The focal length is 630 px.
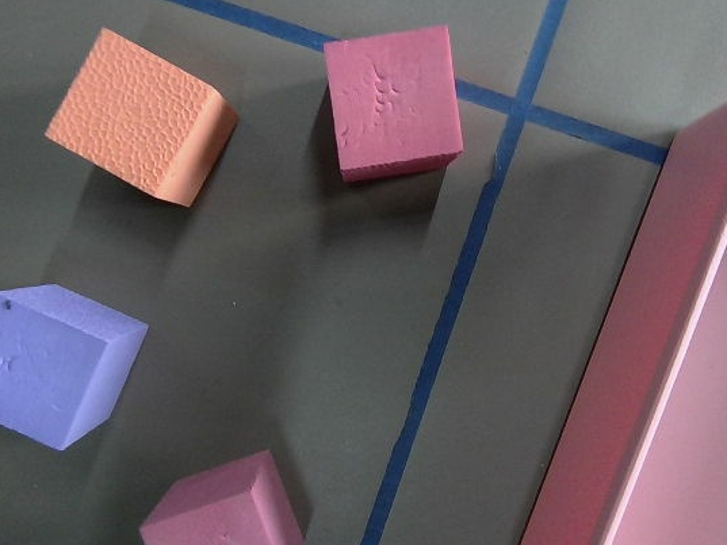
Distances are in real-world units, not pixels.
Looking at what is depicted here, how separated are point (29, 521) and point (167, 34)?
29.4cm

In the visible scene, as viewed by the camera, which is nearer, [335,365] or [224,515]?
[224,515]

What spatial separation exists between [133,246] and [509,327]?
0.22m

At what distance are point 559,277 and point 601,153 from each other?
75mm

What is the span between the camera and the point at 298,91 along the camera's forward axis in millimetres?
356

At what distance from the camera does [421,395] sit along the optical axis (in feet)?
1.19

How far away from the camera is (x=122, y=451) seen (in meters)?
0.36

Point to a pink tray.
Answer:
(688, 359)

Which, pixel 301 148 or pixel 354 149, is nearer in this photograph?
pixel 354 149

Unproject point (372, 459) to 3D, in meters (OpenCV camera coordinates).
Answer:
(0.005, 0.109, 0.364)

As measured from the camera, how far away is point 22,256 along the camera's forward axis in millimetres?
360

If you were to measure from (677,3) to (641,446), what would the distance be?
0.822 feet

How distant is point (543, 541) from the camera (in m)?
0.33

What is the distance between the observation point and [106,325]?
32.7 centimetres

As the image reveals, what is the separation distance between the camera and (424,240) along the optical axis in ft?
1.18

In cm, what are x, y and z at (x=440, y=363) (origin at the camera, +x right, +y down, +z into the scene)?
(4.5, 5.2, 36.1)

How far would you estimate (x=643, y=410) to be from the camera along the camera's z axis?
0.887ft
